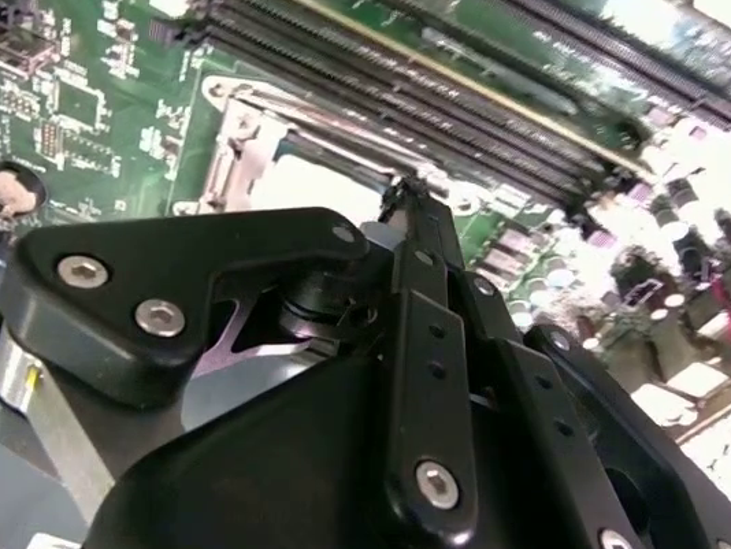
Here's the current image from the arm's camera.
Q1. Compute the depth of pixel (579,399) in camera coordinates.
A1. Around 0.111 m.

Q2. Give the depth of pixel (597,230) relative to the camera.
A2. Around 0.175 m.

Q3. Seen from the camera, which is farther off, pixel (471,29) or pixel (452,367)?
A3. Pixel (471,29).

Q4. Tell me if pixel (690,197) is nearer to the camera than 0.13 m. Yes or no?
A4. No.

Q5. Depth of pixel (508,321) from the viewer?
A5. Around 0.122 m.

